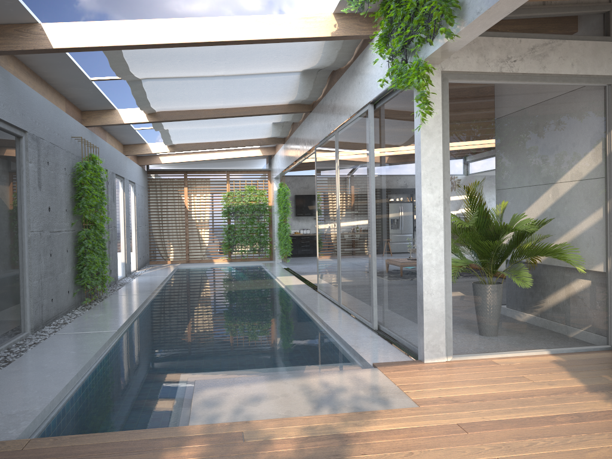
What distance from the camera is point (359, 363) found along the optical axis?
204 inches

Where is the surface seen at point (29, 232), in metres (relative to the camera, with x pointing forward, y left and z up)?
(6.48, 3.38, -0.04)

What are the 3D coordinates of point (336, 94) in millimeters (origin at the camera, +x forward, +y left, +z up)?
(8021, -466, 2040)

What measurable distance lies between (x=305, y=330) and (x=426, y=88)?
3522 millimetres

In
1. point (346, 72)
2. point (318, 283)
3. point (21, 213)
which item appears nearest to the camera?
point (21, 213)

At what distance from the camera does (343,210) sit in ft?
25.7

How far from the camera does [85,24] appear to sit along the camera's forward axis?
553 centimetres

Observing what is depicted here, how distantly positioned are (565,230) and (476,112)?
4.72ft

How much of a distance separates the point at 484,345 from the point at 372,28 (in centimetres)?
365

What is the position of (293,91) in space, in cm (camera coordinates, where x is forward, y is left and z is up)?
(897, 21, 233)

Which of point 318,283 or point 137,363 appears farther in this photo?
point 318,283

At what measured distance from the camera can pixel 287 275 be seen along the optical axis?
1300 centimetres

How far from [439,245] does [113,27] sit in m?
4.02

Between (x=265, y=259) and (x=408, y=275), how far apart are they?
12.8m

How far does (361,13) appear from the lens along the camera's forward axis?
5.08 metres

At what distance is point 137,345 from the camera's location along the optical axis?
20.2 feet

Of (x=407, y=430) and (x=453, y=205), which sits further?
(x=453, y=205)

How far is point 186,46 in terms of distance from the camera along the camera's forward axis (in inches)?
229

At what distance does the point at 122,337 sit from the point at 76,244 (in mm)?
2661

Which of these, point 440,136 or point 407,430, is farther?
point 440,136

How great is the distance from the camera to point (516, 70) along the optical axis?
4.93m

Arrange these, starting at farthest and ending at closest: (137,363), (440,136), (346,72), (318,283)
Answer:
(318,283) > (346,72) > (137,363) > (440,136)

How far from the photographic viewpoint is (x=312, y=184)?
2007cm
